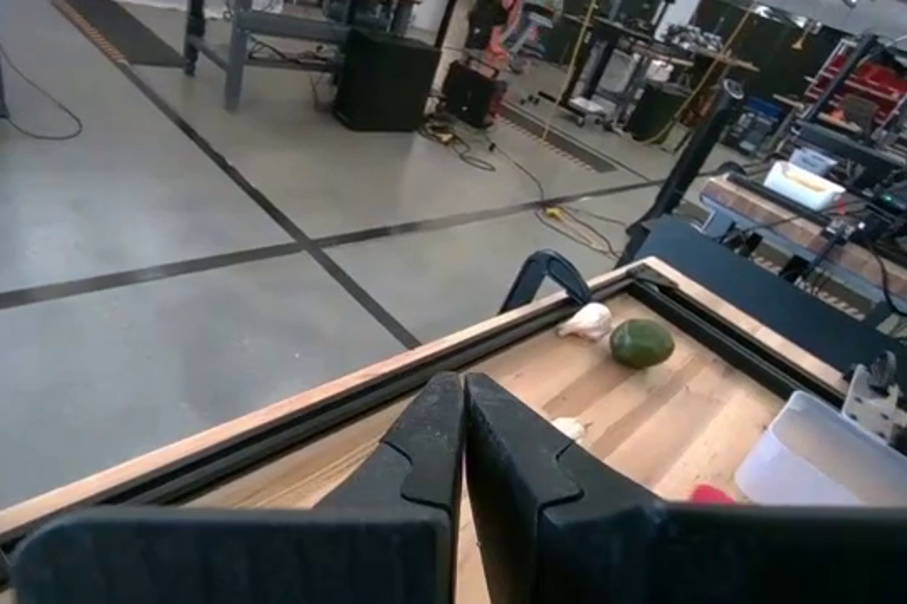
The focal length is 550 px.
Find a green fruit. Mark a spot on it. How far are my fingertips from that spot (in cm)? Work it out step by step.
Where the fingertips would meet: pixel (467, 402), depth ≈ 11.0 cm
Green fruit: pixel (642, 343), depth ≈ 59.0 cm
Ahead = object depth - fingertip depth = 59.0 - 11.0 = 48.0 cm
Right of the fingertips ≈ 23.5 cm
Down from the fingertips ≈ 2.0 cm
Distance = √(ahead² + right² + down²) = √(48.0² + 23.5² + 2.0²) = 53.5 cm
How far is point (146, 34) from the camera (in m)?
3.934
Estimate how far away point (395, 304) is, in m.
2.142
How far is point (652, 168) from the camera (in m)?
5.136
